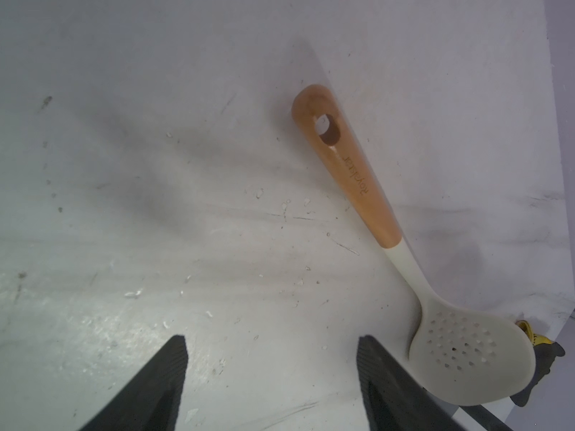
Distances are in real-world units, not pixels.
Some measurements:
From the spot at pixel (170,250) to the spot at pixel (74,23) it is 3.7 inches.
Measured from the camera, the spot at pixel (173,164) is 4.5 inches away.
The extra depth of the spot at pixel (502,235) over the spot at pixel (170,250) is 7.3 inches.
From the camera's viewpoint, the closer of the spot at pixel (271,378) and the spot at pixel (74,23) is the spot at pixel (74,23).
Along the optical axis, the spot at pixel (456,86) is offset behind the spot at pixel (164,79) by 3.7 inches.
